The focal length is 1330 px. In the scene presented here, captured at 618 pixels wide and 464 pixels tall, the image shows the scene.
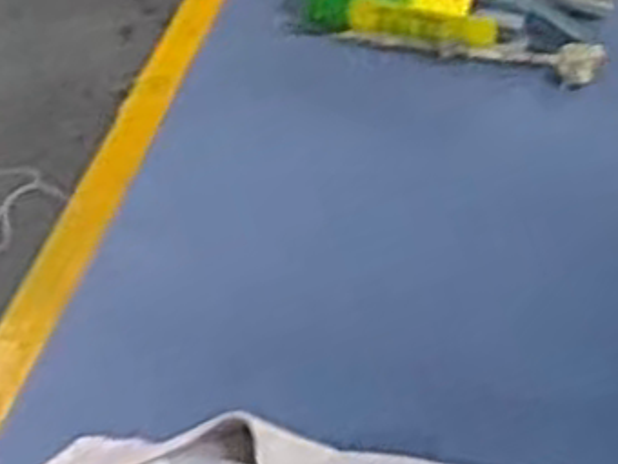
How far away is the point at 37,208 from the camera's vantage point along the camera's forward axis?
1741mm

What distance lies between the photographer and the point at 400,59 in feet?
2.893

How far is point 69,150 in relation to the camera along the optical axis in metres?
1.788

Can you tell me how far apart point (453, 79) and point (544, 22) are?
0.070 m

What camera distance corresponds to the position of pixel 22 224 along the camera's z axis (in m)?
1.728

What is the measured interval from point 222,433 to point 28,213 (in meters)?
1.162

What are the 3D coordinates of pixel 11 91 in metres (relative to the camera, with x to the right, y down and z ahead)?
(-0.409, -0.194, 1.858)

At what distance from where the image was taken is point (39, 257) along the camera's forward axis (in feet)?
5.555

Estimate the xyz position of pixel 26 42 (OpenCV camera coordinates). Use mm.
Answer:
(-400, -269, 1905)

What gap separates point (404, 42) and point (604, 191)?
0.541 ft

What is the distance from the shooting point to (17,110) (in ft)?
6.030

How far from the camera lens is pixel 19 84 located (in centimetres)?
186.6

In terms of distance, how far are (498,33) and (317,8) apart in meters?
0.122

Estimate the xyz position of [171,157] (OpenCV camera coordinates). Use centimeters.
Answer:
(-8.9, -4.9, 87.3)

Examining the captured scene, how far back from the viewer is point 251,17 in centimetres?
88.0

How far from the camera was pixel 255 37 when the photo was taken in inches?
34.71
